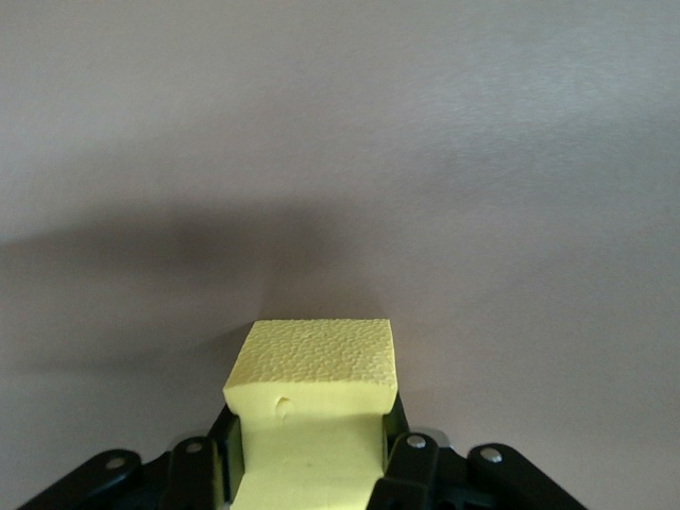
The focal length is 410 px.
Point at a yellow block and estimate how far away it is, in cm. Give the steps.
Position in the image: (310, 388)
Endpoints: (238, 414), (383, 414)
Size in pixels = 383 - 238 = 145 px
Real size: about 4.7 cm
Distance = focal length * real size / size in pixels = 410 * 4.7 / 145 = 13.3 cm
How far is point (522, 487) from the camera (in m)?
0.094
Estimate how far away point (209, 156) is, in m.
0.173
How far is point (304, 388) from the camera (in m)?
0.128
